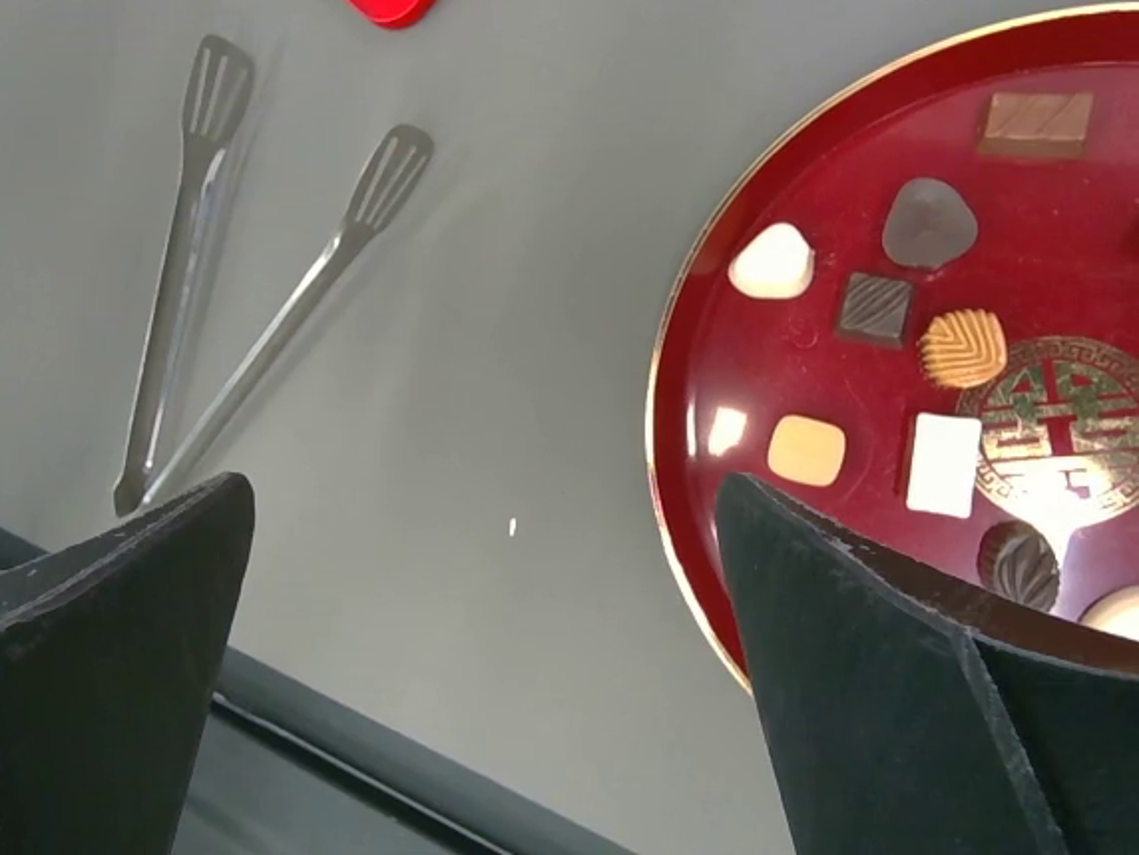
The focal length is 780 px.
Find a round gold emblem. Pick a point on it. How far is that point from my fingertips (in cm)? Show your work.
Where the fingertips would meet: at (482, 489), depth ~ 14.9 cm
Round gold emblem: at (1056, 415), depth ~ 29.1 cm
Forward = object depth - fingertip depth = 29.1 - 14.9 = 14.2 cm
Right of the fingertips ~ 21.3 cm
Down from the fingertips ~ -0.8 cm
Straight-line distance = sqrt(forward**2 + right**2 + down**2) = sqrt(14.2**2 + 21.3**2 + (-0.8)**2) = 25.6 cm
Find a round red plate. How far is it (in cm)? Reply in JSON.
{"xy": [1052, 262], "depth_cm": 29.4}
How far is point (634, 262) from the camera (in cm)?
36.0
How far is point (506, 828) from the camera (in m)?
0.370
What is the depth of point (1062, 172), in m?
0.295
